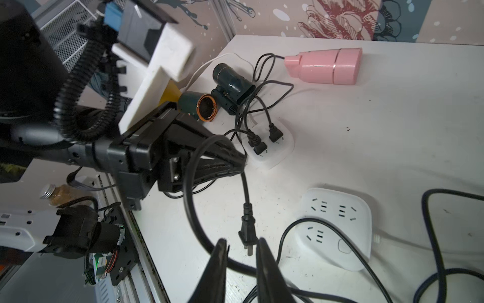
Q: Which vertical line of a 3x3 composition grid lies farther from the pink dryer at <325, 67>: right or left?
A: Left
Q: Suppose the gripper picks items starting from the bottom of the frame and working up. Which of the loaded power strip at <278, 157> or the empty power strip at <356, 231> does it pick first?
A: The empty power strip
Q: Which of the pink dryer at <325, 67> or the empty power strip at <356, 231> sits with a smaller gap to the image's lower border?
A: The empty power strip
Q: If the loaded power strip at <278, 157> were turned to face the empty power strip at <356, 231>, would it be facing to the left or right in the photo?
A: Right
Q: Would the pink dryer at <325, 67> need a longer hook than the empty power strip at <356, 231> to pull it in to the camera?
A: Yes
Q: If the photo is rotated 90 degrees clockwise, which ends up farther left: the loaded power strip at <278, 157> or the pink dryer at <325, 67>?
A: The loaded power strip
